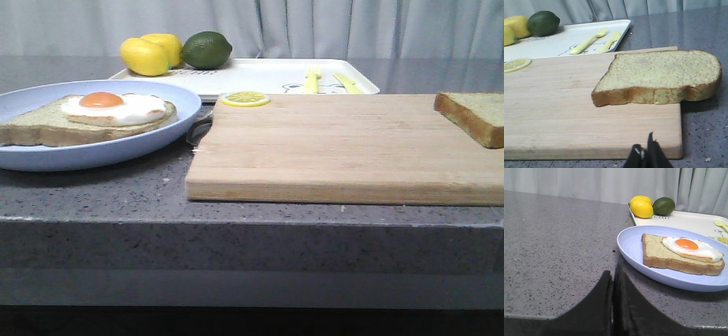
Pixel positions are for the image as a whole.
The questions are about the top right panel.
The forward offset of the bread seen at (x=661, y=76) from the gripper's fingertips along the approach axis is 150 millimeters.
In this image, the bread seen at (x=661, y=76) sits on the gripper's right.
